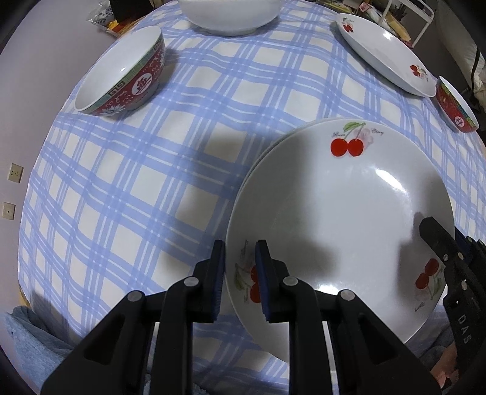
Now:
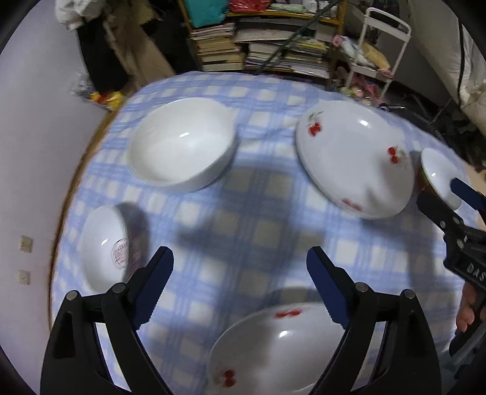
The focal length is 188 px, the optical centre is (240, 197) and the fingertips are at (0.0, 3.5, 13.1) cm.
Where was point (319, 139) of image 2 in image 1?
[351, 34]
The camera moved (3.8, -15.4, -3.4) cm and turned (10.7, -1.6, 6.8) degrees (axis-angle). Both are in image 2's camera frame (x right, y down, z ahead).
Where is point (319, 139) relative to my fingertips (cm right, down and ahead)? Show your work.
In image 1: (351, 34)
Lens distortion: too large to triangulate
Estimated depth ~ 24.1 cm
Right of the camera ~ 11.2 cm
Down from the camera ~ -8.3 cm
Offset = (right, down, depth) - fingertips = (11.2, -8.3, 24.1) - (0.0, 3.5, 13.1) = (11.2, -11.8, 11.0) cm
Is that point where the fingertips would close? no
